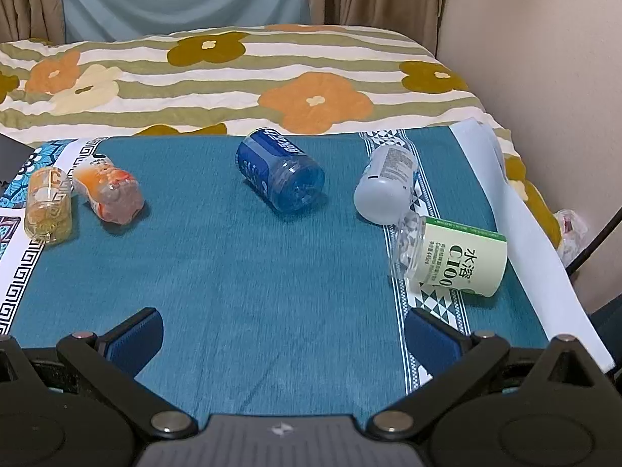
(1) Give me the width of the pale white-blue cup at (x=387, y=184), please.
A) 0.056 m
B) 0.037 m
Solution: A) 0.056 m
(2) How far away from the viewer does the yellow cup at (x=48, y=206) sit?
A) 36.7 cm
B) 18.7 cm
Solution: A) 36.7 cm
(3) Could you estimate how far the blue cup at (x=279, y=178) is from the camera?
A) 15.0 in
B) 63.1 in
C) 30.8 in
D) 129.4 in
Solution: A) 15.0 in
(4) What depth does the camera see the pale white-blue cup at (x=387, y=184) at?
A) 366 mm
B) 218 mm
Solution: A) 366 mm
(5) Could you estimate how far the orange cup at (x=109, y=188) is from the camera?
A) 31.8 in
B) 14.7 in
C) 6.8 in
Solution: B) 14.7 in
